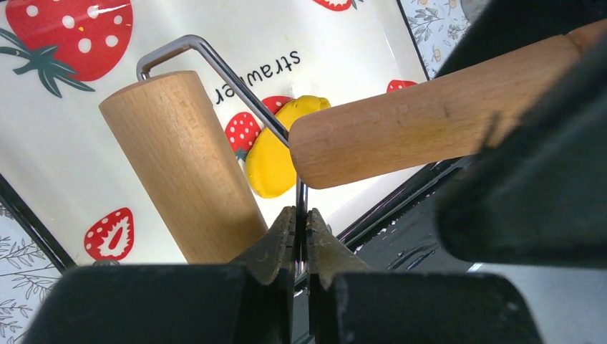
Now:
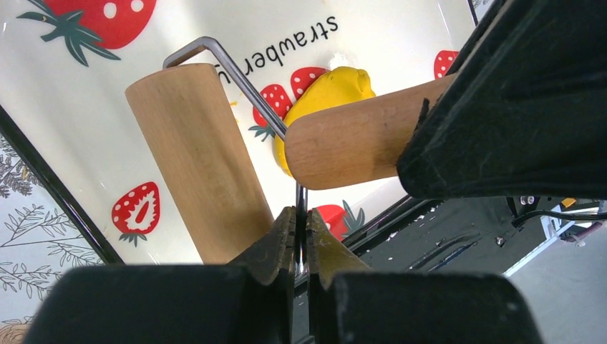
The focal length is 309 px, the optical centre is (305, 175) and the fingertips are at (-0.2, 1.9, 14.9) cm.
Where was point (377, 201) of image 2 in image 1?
[343, 217]
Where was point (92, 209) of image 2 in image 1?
[63, 237]
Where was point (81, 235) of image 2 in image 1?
[52, 264]
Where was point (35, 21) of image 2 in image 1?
[8, 55]
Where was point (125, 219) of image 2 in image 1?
[98, 246]
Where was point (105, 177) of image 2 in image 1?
[77, 205]
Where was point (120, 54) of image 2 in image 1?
[94, 86]
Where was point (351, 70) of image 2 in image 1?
[314, 98]
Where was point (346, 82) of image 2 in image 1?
[310, 108]
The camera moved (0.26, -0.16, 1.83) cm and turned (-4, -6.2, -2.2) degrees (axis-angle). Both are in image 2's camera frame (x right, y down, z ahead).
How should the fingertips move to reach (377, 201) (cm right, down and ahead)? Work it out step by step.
In image 1: (343, 217)
Lens distortion: small
With the camera's turn undone = (343, 217) rotated by (4, 6.2, 2.2) degrees = (376, 198)
Parallax in y = 198 - 201 = -3 px, too small to triangulate
Estimated depth: about 28.2 cm
Right of the camera = (x - centre x) * depth / focal length = (377 - 305) * 28.2 / 309 = 6.6 cm
Down from the camera = (y - centre y) * depth / focal length = (201 - 175) * 28.2 / 309 = 2.4 cm
From the fingertips = (right, down, depth) - fingertips = (6.6, 2.4, 28.2) - (-0.2, 1.9, 14.9) = (6.8, 0.5, 13.3) cm
Between the fingers? no
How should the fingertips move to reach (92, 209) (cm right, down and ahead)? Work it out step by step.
In image 1: (63, 237)
Lens distortion: small
With the camera's turn undone = (63, 237) rotated by (4, 6.2, 2.2) degrees = (113, 203)
Parallax in x = 113 - 92 = 21 px
Pixels from centre = 113 - 305 = -192 px
Depth = (focal length * move right - pixels from centre * move ahead) / parallax = (309 * 0.26 - (-192) * 1.83) / 21 = (80.34 - (-351.36)) / 21 = 431.7 / 21 = 20.6 cm
Right of the camera: about -14.4 cm
Down from the camera: about 2.3 cm
From the fingertips = (right, down, depth) - fingertips = (-14.4, 2.3, 20.6) - (-0.2, 1.9, 14.9) = (-14.2, 0.4, 5.7) cm
Between the fingers? no
